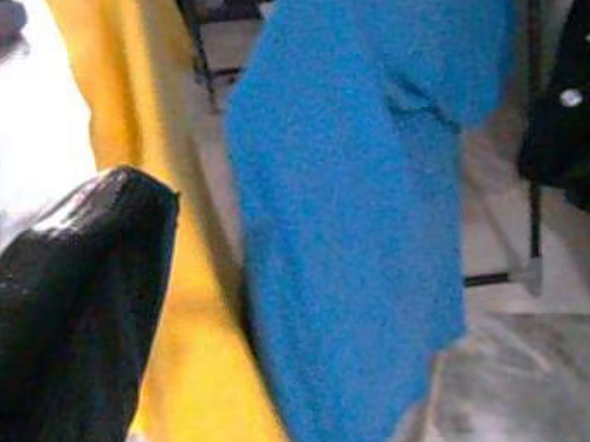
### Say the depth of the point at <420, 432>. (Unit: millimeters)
around 952 millimeters

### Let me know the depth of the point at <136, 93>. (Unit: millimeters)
around 396 millimeters

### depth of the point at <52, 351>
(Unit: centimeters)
around 6.5 centimeters

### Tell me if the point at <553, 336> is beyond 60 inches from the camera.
no

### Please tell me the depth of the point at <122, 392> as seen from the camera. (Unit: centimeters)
around 8.4 centimeters

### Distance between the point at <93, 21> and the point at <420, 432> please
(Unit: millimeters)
around 727 millimeters

